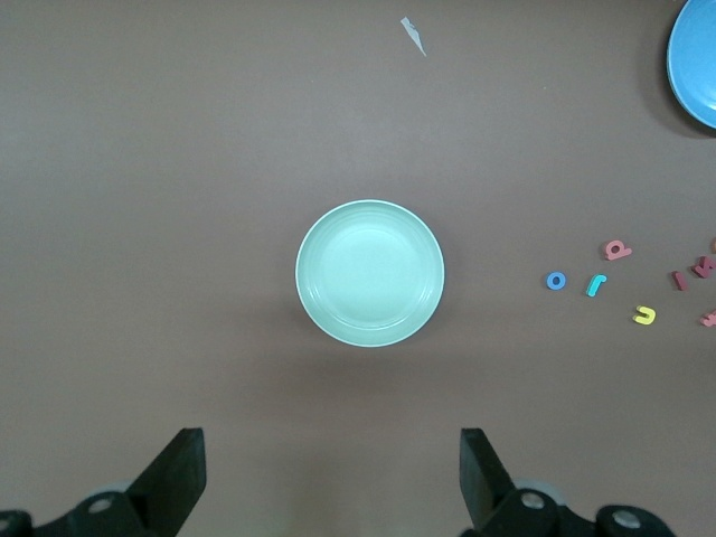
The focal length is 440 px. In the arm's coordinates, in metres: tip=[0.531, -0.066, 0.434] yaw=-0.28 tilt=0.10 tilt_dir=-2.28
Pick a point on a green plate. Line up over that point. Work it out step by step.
Green plate: pixel (369, 263)
Going straight down, the gripper lands at: (367, 261)
Offset right in the picture ≈ 0.004 m
Offset up in the picture ≈ -0.003 m
Picture right, in the arm's axes = (cos(yaw), sin(yaw)) = (cos(-0.28), sin(-0.28)) = (0.961, -0.276)
Picture up, in the arm's axes = (-sin(yaw), cos(yaw)) = (0.276, 0.961)
Move = offset right × picture right + offset up × picture up = 0.004 × (0.961, -0.276) + (-0.003) × (0.276, 0.961) = (0.003, -0.004) m
Goal = tip + move = (0.531, -0.066) + (0.003, -0.004) = (0.534, -0.070) m
Length of the move = √(0.003² + (-0.004)²) = 0.005 m
Already lined up (within 0.02 m)? 0.005 < 0.02, so yes
